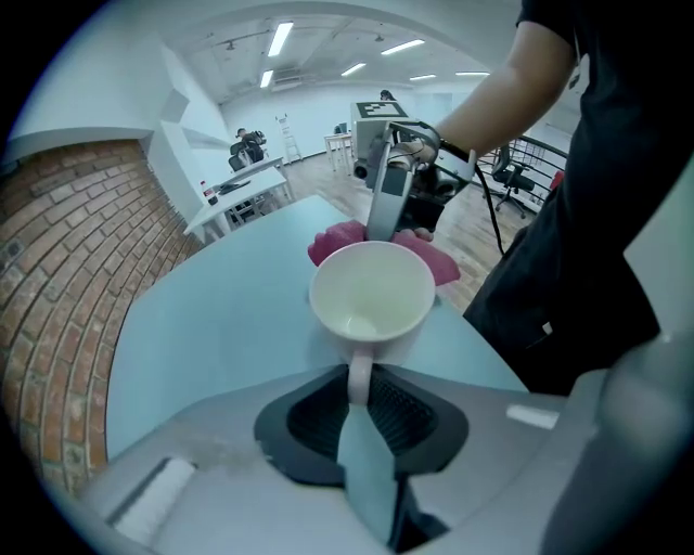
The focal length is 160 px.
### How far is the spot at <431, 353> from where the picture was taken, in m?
Roughly 0.152 m.

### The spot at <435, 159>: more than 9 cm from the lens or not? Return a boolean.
True

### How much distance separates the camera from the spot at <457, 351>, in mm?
Roughly 147 mm.

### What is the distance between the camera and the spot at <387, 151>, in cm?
Roughly 12.2 cm.

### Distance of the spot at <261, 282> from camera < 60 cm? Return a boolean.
True

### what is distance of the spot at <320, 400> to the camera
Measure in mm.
Roughly 73 mm.

